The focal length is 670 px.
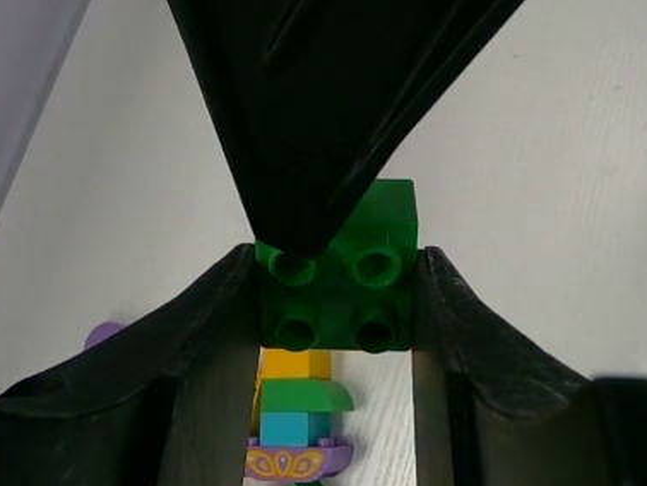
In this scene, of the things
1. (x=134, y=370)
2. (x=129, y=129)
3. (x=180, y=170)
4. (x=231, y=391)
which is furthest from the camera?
(x=129, y=129)

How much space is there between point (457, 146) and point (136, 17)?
327 millimetres

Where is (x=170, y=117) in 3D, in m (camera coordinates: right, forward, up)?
(-0.123, 0.537, 0.101)

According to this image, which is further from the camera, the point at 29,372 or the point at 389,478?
the point at 29,372

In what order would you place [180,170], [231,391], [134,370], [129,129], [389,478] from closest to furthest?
[134,370], [231,391], [389,478], [180,170], [129,129]

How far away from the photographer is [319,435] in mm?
403

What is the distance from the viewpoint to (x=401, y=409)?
1.328ft

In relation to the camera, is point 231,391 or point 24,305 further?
point 24,305

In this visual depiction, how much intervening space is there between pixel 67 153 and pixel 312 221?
52.1 cm

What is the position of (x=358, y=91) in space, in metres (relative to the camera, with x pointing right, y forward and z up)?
(0.005, 0.096, 0.022)

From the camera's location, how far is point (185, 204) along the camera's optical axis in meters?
0.510

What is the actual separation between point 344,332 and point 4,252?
1.721 ft

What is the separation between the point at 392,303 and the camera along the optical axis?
0.132m

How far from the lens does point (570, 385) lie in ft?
0.248

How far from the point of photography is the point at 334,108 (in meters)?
0.098

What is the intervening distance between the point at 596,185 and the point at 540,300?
0.246ft

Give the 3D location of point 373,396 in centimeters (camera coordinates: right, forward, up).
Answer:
(3.1, 41.4, -9.2)

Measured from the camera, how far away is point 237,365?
11.6cm

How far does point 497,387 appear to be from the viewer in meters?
0.075

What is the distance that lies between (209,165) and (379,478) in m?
0.253

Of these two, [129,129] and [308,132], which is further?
[129,129]

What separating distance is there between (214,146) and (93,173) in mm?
119

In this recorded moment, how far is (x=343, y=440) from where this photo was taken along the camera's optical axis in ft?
1.340
